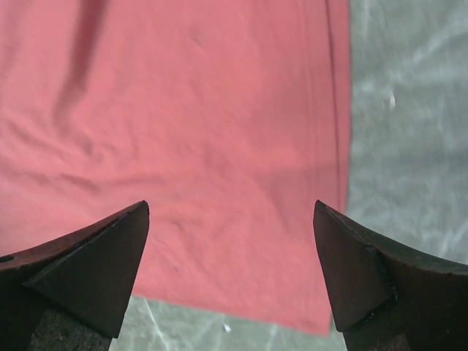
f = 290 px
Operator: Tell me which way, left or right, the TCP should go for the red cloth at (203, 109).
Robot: Left!
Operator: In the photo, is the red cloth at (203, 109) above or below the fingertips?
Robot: Above
